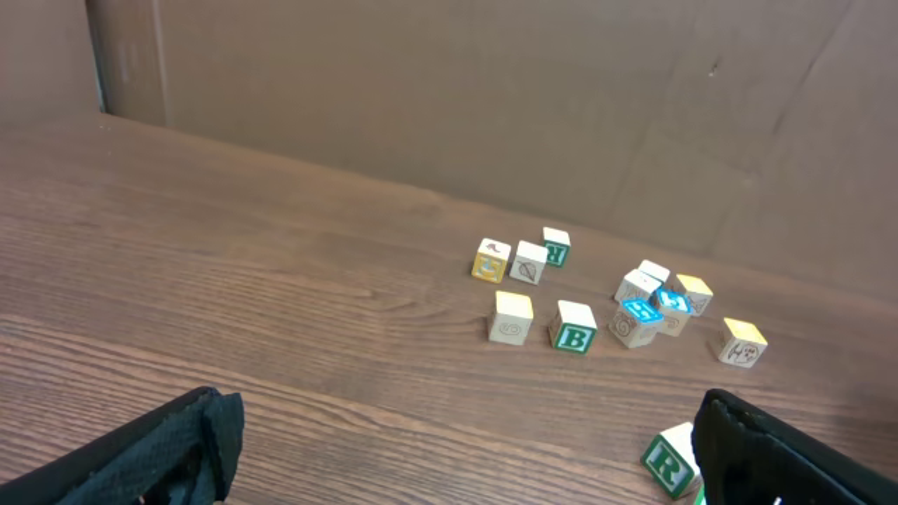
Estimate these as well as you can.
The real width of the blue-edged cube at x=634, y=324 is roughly 42 millimeters.
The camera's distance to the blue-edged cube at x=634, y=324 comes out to 407 millimeters.
